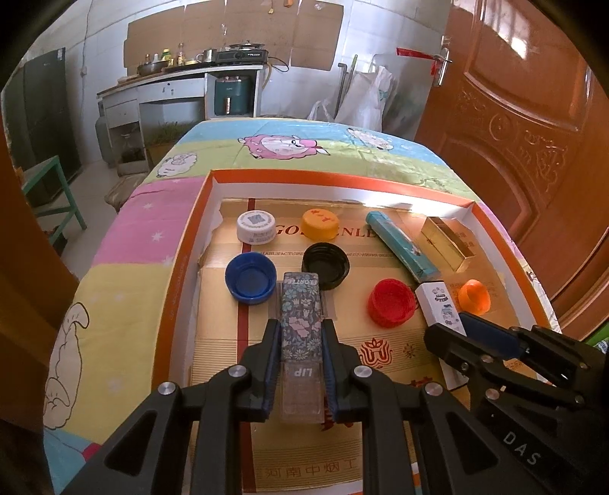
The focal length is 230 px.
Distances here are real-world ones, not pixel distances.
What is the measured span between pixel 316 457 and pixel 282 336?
0.067 meters

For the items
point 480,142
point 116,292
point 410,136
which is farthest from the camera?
point 410,136

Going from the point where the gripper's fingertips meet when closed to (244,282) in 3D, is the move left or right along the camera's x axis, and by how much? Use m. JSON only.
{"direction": "left", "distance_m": 0.034}

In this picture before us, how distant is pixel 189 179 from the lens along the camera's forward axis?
8.86 inches

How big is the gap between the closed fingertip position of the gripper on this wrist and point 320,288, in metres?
0.027

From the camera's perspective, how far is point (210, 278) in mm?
140

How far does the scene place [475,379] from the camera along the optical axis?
0.077 m

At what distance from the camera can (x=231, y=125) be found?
0.369 meters

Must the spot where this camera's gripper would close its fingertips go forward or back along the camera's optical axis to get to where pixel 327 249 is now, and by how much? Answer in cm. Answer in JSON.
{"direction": "forward", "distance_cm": 2.2}

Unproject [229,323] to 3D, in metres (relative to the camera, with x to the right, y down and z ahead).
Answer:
(-0.040, 0.031, 0.123)

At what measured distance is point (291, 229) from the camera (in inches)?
7.30

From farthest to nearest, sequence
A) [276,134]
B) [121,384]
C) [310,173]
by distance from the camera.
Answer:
[276,134] → [310,173] → [121,384]

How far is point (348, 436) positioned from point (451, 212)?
256mm

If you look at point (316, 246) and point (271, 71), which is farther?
point (271, 71)

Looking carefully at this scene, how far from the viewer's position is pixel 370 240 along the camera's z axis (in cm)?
18.9

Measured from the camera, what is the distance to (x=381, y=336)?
131mm

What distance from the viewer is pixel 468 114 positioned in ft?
1.660

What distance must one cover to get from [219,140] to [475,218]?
379 mm

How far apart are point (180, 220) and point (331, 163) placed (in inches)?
8.03

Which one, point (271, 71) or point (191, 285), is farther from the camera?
point (271, 71)

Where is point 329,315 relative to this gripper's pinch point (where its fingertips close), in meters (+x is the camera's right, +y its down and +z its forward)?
(0.016, -0.006, 0.004)

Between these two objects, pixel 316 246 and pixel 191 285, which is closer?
pixel 191 285

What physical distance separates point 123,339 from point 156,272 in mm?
54

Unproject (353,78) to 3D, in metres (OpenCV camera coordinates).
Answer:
(0.335, -1.245, 1.152)

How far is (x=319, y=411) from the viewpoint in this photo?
0.090 metres

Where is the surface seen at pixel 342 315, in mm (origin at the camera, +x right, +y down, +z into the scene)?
(24, 30, 136)

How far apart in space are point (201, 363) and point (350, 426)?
0.085 meters
